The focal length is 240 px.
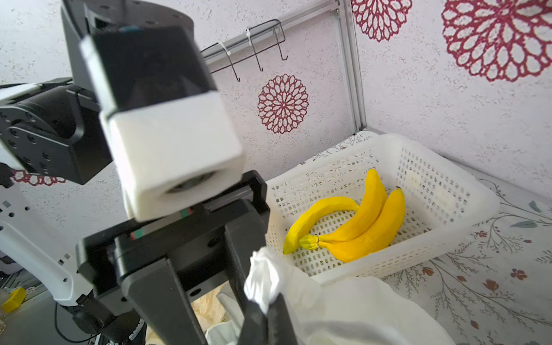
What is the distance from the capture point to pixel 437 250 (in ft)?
1.234

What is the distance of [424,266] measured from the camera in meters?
0.400

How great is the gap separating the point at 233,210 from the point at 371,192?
15.52 inches

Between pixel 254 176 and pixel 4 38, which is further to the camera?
pixel 4 38

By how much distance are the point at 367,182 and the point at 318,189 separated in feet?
0.371

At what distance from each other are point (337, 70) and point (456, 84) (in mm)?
337

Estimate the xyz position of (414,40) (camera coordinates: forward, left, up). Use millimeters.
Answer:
(547, -311, 276)

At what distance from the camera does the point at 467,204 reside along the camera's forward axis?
0.372 meters

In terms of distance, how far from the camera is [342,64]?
760 mm

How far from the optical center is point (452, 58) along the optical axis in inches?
19.35

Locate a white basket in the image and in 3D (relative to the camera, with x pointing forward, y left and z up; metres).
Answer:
(445, 176), at (0.409, -0.281, -0.006)

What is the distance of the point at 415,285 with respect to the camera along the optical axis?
0.382 m

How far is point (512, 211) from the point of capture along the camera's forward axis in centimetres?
42.5

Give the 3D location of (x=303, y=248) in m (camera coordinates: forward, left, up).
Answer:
(0.499, -0.055, -0.147)

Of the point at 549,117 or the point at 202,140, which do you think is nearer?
the point at 202,140

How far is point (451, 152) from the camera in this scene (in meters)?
0.586

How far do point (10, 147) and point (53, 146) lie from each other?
6.1cm

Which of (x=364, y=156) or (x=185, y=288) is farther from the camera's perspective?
(x=364, y=156)

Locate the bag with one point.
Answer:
(390,325)
